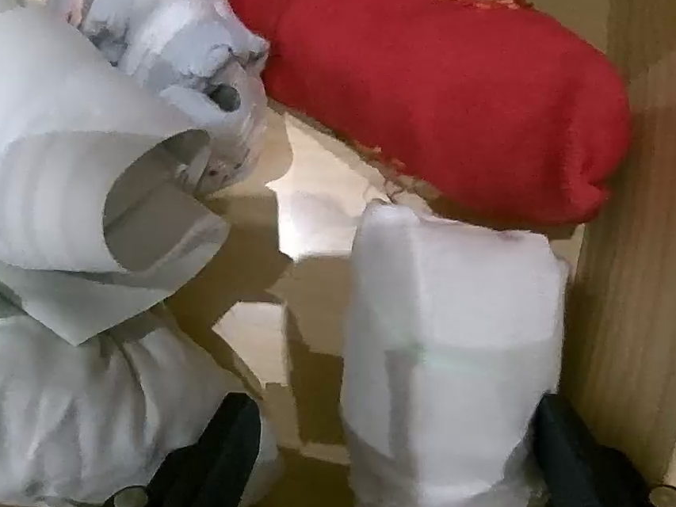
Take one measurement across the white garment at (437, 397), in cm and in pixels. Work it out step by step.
True size: about 4.2 cm
Endpoints: (342, 390), (535, 406)
Size in the image = sqrt((535 - 342)^2 + (406 - 390)^2) = 194 px
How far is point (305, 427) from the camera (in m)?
0.14
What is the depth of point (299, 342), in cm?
13.5
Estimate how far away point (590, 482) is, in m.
0.08
